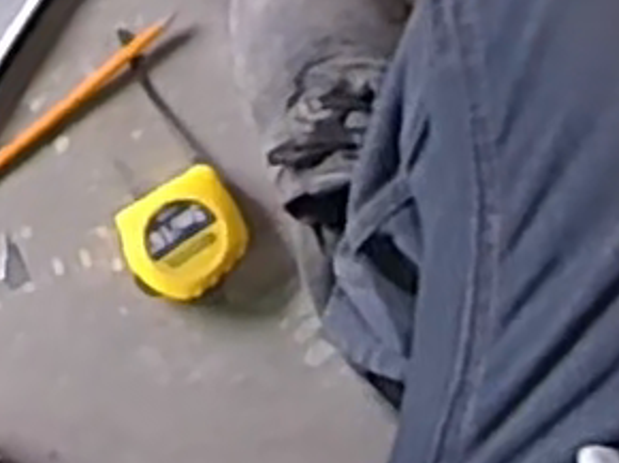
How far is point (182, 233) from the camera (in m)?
0.84
